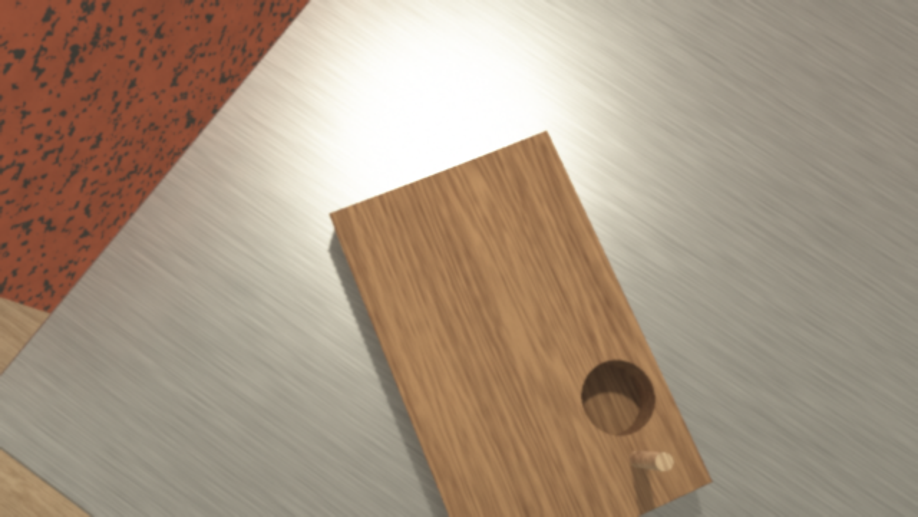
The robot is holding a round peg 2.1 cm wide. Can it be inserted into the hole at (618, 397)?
Yes.
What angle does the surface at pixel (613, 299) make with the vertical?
Roughly 90°.
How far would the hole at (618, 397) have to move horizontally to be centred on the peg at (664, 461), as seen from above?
Roughly 3.3 cm.
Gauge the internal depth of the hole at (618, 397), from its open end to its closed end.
Roughly 2.9 cm.
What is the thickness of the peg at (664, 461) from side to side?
Roughly 0.9 cm.
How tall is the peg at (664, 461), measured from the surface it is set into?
Roughly 4.6 cm.
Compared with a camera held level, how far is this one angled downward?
Roughly 77°.
